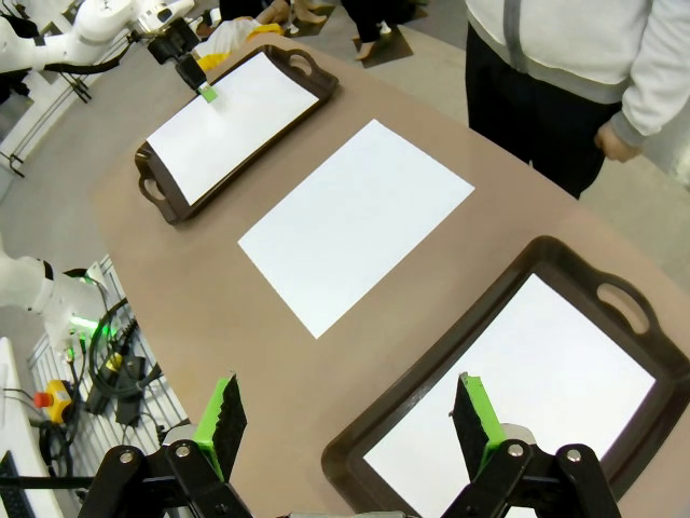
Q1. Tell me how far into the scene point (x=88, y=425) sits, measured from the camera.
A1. 70.0 centimetres.

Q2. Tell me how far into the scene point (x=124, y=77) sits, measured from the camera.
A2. 273.1 centimetres.

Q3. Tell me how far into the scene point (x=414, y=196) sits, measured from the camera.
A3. 53.0 centimetres.

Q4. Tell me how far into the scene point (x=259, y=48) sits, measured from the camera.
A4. 74.3 centimetres.

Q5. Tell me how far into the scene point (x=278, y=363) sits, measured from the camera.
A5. 49.3 centimetres.

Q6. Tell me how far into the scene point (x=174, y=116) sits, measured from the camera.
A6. 75.3 centimetres.

